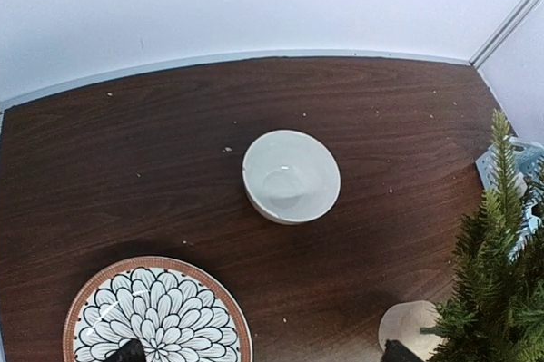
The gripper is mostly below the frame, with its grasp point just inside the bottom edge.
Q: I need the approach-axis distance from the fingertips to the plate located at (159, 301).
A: 7 inches.
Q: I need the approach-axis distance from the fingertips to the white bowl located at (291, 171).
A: 13 inches.
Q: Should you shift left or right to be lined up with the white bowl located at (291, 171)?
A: Hmm, right.
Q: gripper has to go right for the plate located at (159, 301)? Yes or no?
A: no
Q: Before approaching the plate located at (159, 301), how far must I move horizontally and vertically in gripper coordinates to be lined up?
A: It's 5 inches left and 6 inches down.
